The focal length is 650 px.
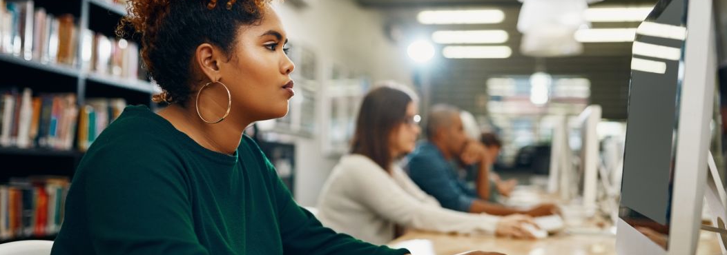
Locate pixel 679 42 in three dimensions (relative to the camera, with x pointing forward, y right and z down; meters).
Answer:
(0.78, 0.38, -0.10)

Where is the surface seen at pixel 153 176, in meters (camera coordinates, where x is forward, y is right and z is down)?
(0.83, -0.27, 0.06)

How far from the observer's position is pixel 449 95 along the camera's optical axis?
36.6 feet

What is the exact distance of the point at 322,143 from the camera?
21.0 ft

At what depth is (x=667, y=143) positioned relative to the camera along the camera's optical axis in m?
0.82

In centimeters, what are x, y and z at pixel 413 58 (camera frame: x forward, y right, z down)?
(957, 73, -101)

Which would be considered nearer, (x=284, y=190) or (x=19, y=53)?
(x=284, y=190)

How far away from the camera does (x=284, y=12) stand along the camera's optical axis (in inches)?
203

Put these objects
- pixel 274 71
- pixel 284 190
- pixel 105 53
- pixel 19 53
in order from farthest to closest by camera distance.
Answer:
pixel 105 53
pixel 19 53
pixel 284 190
pixel 274 71

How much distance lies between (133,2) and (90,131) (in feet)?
6.05

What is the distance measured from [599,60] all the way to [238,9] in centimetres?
1043

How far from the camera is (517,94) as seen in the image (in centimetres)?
1105

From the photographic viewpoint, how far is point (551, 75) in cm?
1078

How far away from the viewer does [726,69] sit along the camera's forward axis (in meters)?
0.66

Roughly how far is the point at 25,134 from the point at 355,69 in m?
5.34

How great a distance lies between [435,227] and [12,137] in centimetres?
154

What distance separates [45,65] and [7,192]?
0.48m

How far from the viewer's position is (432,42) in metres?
10.6

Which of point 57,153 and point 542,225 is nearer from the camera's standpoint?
point 542,225

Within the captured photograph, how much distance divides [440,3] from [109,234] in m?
7.14

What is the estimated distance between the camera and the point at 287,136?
537cm

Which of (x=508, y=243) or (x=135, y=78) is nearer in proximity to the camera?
(x=508, y=243)

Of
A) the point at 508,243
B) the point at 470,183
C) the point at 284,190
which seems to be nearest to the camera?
the point at 284,190
